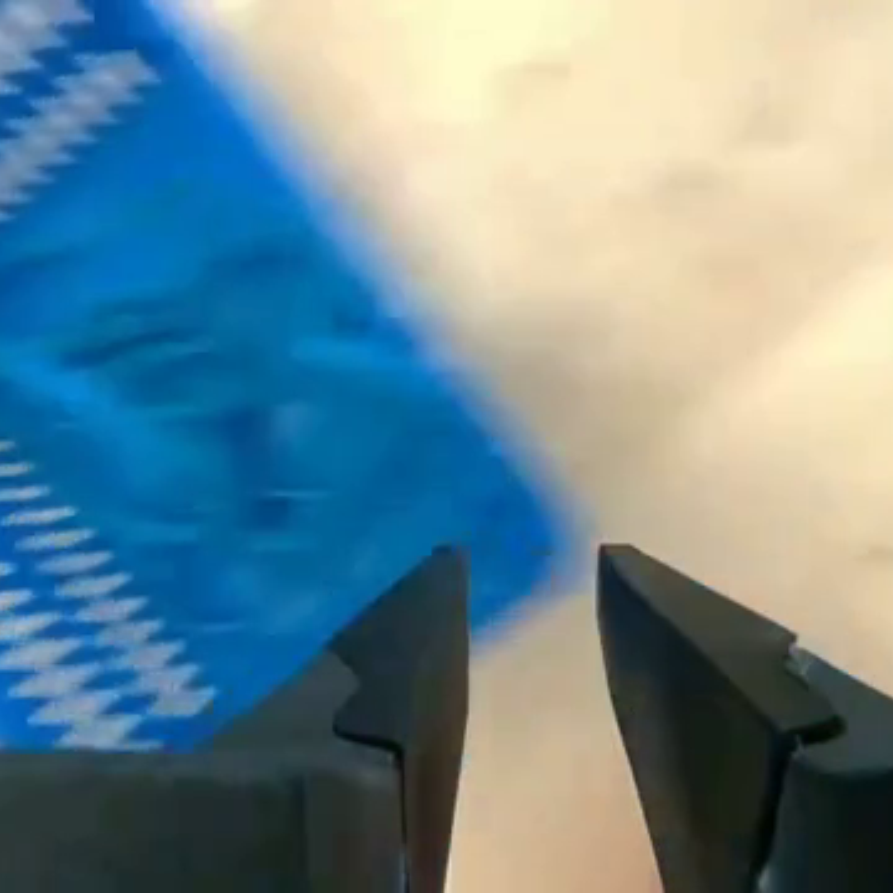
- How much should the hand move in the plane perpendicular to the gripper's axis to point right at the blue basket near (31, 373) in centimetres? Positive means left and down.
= [11.7, -0.7]
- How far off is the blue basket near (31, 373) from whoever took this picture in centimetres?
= 19.9
